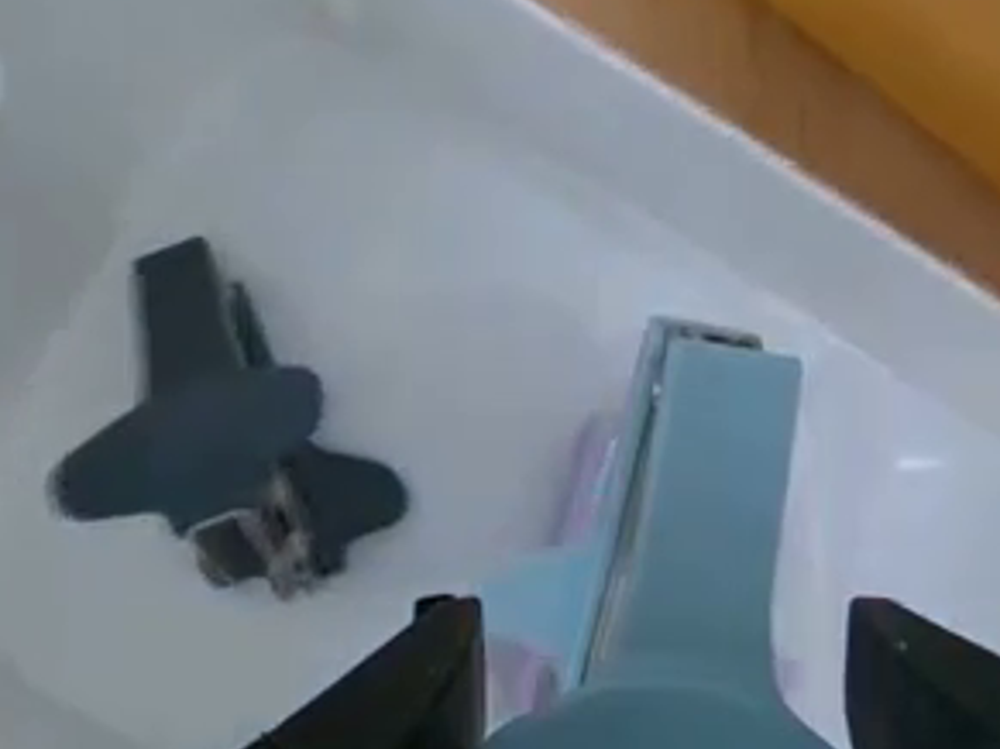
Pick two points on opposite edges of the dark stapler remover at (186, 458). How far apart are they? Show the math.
Real span ≈ 2.9 cm
Edge pixels: (119, 516), (295, 368)
Span in pixels = √((295 − 119)² + (516 − 368)²) = 230 px
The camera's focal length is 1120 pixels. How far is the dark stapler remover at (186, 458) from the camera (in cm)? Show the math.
Distance from the camera = focal length × real span / span in pixels = 1120 × 2.9 / 230 = 14.1 cm
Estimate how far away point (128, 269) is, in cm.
17.8
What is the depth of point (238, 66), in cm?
17.5
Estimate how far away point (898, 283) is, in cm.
15.0
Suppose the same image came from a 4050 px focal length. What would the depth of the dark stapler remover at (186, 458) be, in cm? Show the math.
Distance from the camera = focal length × real span / span in pixels = 4050 × 2.9 / 230 = 51.1 cm
